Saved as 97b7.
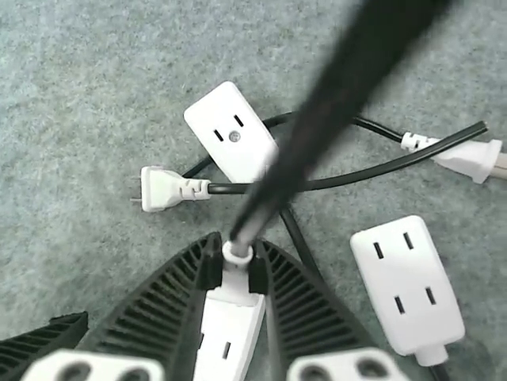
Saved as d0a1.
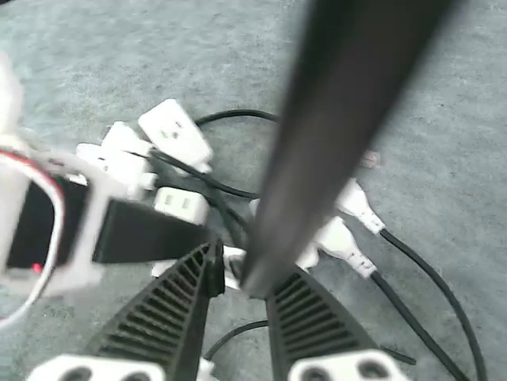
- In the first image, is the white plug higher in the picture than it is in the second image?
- no
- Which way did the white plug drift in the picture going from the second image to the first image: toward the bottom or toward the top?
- toward the bottom
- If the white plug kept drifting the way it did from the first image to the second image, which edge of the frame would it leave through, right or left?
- left
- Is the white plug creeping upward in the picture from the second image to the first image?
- no
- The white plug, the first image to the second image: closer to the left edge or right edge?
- left edge
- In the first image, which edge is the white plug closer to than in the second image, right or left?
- right
